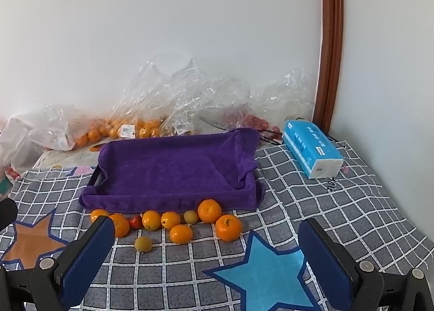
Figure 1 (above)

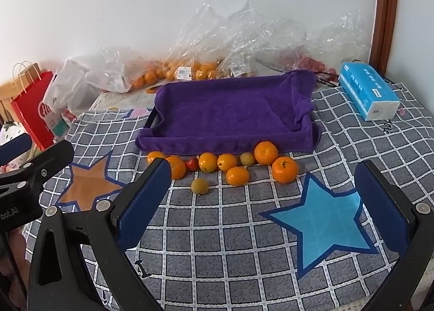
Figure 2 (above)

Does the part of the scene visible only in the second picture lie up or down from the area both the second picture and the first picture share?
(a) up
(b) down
(b)
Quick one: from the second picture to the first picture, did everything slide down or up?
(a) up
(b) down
(b)
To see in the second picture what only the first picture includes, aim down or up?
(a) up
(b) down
(a)
